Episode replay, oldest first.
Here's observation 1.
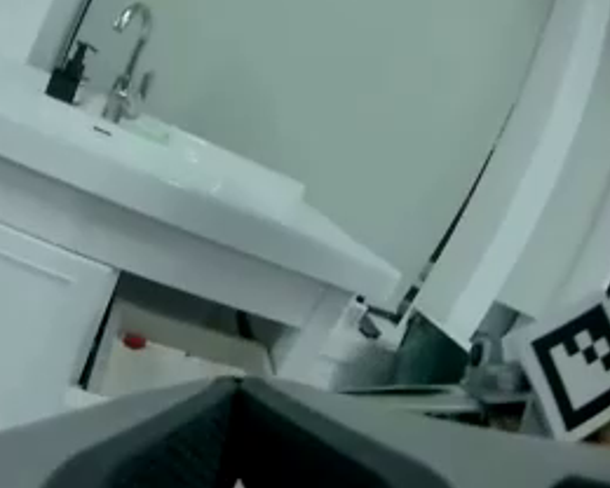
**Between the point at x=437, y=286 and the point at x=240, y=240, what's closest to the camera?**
The point at x=240, y=240

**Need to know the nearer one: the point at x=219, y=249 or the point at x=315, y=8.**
The point at x=219, y=249

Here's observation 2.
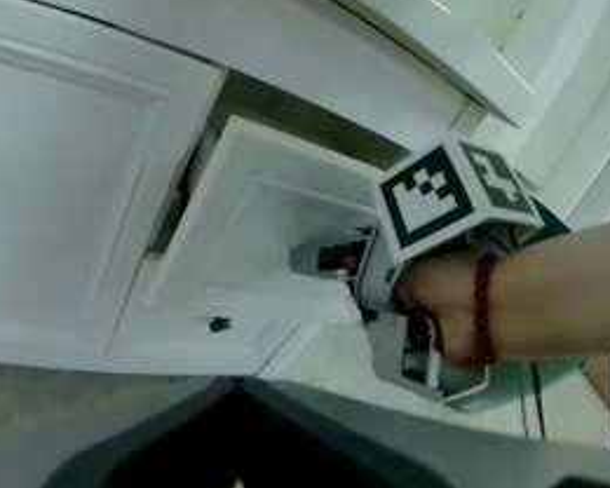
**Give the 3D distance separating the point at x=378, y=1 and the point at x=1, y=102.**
32.2 centimeters

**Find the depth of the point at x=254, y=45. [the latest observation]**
27.2 centimeters

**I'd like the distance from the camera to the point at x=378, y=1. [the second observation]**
24.7 centimeters

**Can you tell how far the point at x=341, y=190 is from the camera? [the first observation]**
124.5 centimeters

